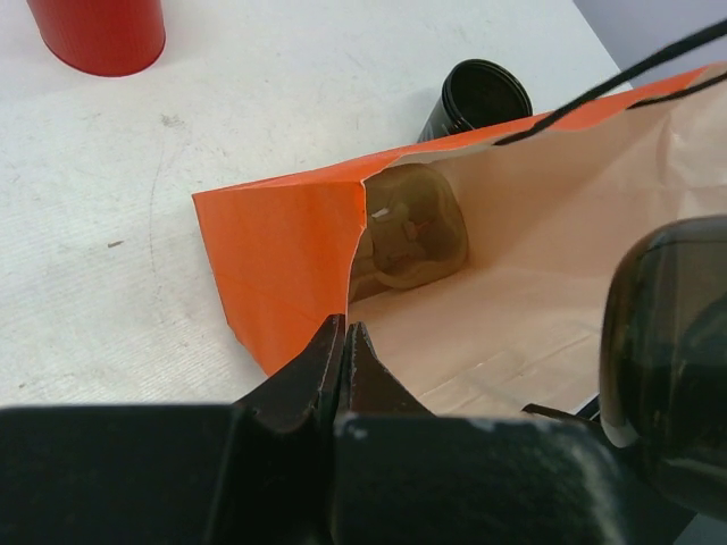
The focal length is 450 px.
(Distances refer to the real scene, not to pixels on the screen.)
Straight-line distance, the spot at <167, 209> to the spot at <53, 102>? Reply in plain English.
The distance is about 13.6 cm.

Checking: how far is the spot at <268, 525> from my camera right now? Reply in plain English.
Estimated at 5.1 cm.

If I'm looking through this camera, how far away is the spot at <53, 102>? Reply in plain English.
The depth is 38.6 cm.

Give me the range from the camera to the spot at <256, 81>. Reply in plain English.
Estimated at 45.6 cm.

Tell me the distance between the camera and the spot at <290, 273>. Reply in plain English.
About 19.9 cm from the camera.

